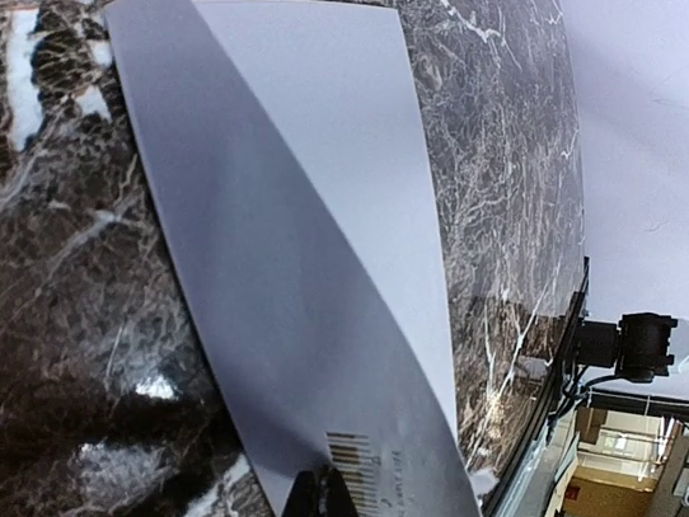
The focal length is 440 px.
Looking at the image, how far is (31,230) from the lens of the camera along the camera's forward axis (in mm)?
60

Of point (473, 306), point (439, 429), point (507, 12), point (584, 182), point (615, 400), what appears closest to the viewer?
point (439, 429)

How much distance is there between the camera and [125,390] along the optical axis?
76 mm

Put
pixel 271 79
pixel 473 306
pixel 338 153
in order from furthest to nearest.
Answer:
pixel 473 306
pixel 338 153
pixel 271 79

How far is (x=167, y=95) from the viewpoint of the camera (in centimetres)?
7.2

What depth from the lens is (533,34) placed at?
0.339m

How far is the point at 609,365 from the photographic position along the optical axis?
50.3cm

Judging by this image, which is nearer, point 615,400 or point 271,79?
point 271,79

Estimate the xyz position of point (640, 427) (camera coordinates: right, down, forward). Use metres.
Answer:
(3.379, 1.889, 3.922)

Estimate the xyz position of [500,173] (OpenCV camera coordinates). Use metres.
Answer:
(0.094, -0.050, 0.247)

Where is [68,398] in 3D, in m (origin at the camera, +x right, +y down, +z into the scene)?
(-0.050, 0.026, 0.066)

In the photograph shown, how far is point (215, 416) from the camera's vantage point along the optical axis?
3.72 inches

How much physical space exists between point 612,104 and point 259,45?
679mm

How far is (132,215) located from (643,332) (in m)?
0.589

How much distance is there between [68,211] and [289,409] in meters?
0.056

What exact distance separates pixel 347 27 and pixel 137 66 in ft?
0.250

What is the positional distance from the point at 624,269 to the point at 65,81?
0.808m

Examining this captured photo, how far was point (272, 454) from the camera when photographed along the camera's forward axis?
9.3 cm

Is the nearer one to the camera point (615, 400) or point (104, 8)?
point (104, 8)

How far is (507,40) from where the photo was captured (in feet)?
0.881

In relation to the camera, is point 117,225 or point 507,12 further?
point 507,12

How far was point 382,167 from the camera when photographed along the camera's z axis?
0.140 m

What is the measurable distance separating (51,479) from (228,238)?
2.31 inches
